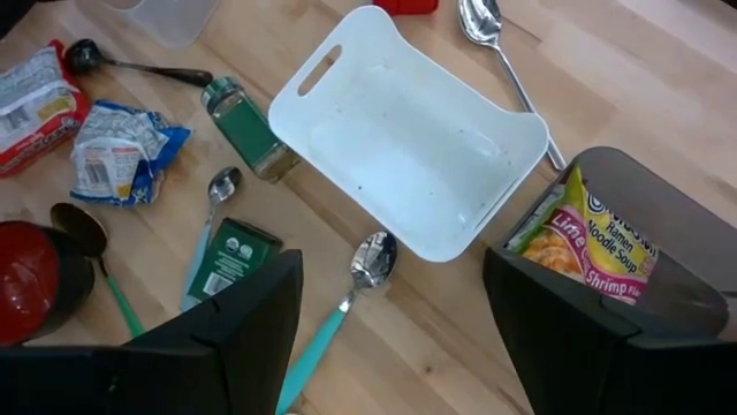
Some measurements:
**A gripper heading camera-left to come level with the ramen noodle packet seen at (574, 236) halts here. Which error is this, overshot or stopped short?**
Overshot

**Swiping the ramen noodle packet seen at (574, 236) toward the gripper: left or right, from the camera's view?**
Left

